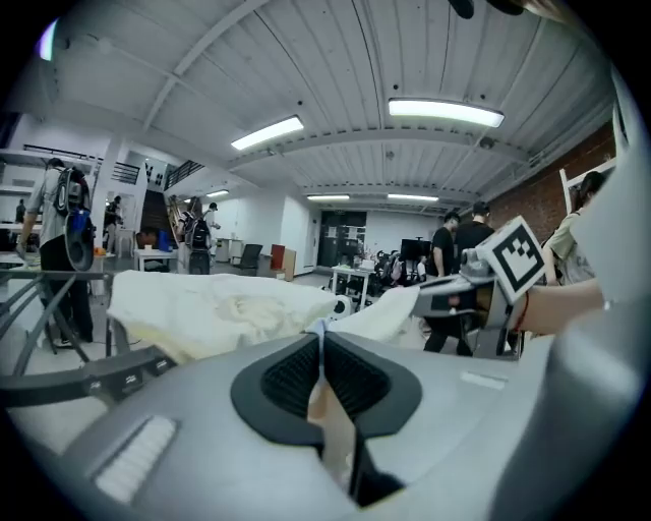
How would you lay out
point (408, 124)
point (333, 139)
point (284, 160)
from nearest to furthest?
1. point (408, 124)
2. point (333, 139)
3. point (284, 160)

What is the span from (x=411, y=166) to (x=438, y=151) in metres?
0.678

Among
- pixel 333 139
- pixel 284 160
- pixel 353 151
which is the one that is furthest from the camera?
pixel 284 160

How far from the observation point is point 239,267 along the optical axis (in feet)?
10.443

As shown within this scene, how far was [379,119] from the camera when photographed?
1.592m

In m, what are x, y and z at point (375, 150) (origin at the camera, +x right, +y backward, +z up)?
(0.980, -2.308, 1.869)

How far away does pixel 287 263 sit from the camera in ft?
13.271

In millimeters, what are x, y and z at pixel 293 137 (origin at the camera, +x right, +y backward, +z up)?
(-457, -2231, 2024)

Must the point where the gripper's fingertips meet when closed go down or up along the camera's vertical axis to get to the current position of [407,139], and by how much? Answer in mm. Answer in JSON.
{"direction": "up", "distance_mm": 1641}

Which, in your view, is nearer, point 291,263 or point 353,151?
point 353,151

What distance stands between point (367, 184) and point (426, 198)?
59.83 inches

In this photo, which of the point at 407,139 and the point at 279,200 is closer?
the point at 407,139

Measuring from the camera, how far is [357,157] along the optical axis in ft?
8.657

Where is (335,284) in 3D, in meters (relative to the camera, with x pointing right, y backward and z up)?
(0.235, -2.389, -0.450)

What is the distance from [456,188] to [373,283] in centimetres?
320.0

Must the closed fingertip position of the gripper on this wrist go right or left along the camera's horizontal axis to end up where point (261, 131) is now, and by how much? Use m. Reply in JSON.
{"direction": "left", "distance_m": 0.755}

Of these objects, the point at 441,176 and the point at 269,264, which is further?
the point at 269,264

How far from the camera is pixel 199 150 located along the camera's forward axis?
2.333 metres

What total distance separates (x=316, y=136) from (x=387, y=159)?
1.375 metres

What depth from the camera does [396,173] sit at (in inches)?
115.11

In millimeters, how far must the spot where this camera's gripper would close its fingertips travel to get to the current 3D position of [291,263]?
4215

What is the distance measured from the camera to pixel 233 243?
4.226 meters

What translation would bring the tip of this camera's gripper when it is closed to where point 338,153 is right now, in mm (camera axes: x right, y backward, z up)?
(334, -2480, 2009)

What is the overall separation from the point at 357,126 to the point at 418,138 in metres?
0.880

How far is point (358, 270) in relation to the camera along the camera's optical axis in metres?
2.283

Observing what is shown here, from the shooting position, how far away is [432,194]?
3139mm

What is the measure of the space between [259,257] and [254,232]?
1.014 m
